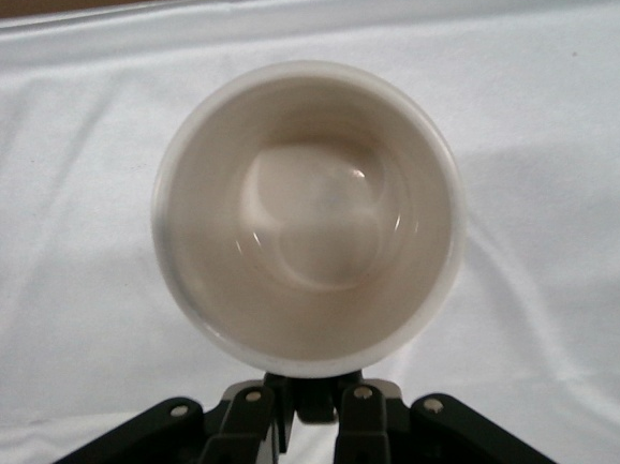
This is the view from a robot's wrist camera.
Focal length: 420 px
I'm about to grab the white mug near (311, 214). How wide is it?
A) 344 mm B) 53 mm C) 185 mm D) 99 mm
D
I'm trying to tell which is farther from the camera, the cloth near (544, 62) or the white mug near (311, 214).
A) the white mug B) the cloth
B
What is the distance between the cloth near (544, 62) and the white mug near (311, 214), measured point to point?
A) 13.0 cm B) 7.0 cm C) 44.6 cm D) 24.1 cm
D
